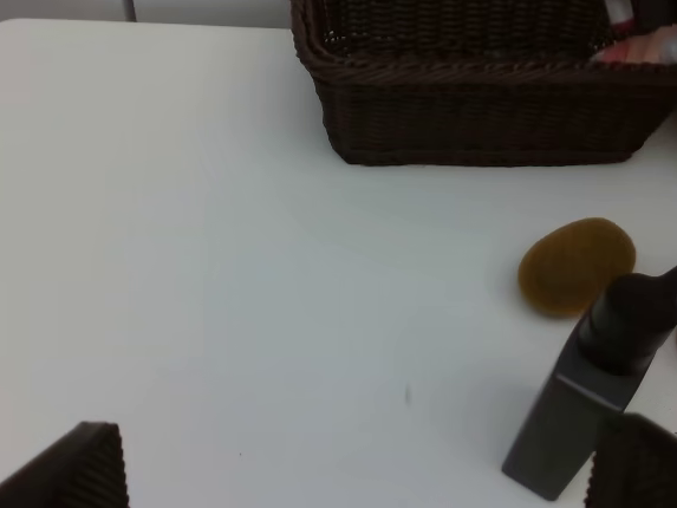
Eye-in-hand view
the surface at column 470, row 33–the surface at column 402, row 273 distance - 0.266 metres.
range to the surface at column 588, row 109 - 0.503 metres.
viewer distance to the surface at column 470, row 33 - 0.634 metres.
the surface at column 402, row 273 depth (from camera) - 0.481 metres.
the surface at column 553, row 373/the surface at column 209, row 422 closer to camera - The surface at column 553, row 373.
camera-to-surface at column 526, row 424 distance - 0.357 metres.
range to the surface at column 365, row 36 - 0.630 metres.
